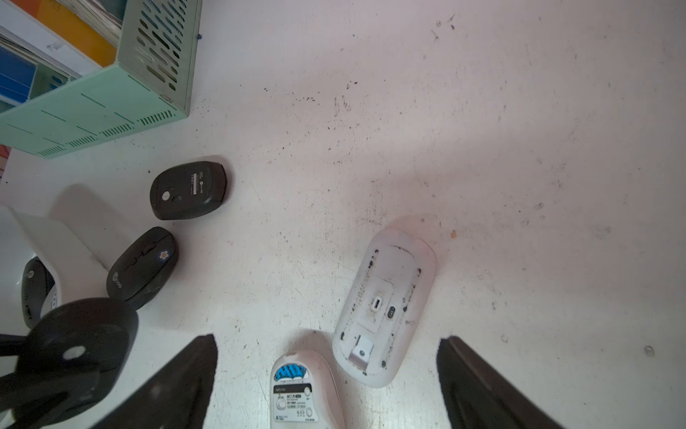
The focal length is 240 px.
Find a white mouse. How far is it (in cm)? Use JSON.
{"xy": [394, 279], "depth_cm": 18.2}
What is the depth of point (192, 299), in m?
0.268
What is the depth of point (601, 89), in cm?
18.9
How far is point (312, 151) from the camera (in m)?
0.261
